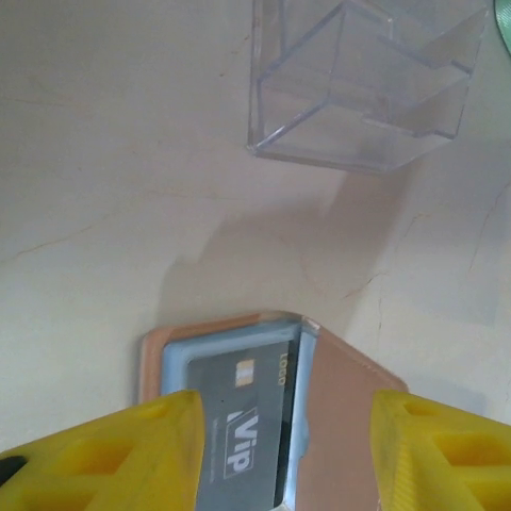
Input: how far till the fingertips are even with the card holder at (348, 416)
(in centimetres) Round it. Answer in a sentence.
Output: The gripper's remaining advance to be level with the card holder at (348, 416) is 5 centimetres.
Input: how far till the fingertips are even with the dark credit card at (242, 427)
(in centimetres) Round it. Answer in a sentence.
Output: The gripper's remaining advance to be level with the dark credit card at (242, 427) is 5 centimetres.
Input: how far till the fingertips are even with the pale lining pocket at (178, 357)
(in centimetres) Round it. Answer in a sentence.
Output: The gripper's remaining advance to be level with the pale lining pocket at (178, 357) is 6 centimetres.
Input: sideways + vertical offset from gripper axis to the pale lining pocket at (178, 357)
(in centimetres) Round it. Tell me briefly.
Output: Move the gripper 4 centimetres left and 3 centimetres down.
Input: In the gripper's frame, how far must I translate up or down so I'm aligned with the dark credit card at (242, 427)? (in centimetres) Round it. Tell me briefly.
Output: Shift 6 centimetres down.
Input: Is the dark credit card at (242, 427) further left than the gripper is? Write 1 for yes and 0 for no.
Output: 1
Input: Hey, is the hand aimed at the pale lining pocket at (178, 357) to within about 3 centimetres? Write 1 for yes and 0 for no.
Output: 0
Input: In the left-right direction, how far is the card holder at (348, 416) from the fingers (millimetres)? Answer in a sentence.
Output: Lining my fingers up with the card holder at (348, 416) takes a sideways move of 25 millimetres right.
